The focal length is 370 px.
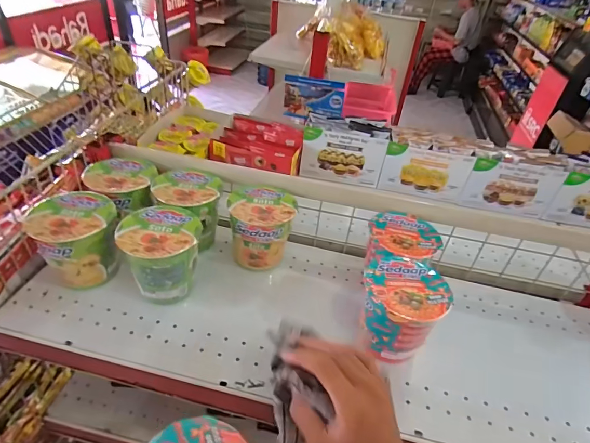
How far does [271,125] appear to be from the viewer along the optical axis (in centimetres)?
88.4

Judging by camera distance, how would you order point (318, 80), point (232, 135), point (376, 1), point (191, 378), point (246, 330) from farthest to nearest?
point (376, 1), point (318, 80), point (232, 135), point (246, 330), point (191, 378)

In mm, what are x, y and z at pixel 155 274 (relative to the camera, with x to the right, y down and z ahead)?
(-183, 69, 485)

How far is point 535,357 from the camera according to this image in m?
0.531

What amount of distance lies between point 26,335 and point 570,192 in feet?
3.198

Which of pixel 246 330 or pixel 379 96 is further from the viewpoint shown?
pixel 379 96

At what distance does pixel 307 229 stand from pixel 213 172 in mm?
205

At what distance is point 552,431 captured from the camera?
17.79 inches

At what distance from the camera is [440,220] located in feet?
2.032

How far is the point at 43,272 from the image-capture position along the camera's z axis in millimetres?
553

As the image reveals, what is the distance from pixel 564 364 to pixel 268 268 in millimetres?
456

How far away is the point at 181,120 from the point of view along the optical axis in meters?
0.938

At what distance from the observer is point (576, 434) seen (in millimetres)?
449

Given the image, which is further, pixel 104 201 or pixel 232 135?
pixel 232 135

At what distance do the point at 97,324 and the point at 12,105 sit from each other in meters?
2.447

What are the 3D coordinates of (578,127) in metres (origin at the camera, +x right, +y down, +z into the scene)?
(1.579, -0.522, 2.051)

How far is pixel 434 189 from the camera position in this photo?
80.4 centimetres

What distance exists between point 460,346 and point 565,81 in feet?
8.163

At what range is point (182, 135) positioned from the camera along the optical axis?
2.838 ft

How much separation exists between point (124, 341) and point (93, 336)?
0.140 ft

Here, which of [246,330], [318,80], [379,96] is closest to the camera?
[246,330]

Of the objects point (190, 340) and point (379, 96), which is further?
point (379, 96)

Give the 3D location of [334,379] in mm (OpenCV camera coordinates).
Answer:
(36, 141, 331)
